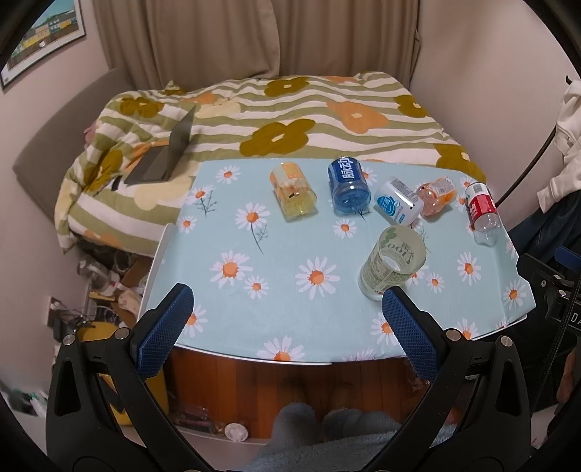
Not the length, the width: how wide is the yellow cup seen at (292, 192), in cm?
Approx. 5.7 cm.

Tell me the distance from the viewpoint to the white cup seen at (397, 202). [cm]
Approx. 33.7 cm.

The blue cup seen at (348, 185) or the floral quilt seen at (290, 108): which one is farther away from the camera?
The floral quilt.

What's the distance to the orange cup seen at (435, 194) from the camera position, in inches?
Approx. 13.2 in.

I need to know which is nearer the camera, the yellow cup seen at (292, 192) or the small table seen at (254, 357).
The small table.

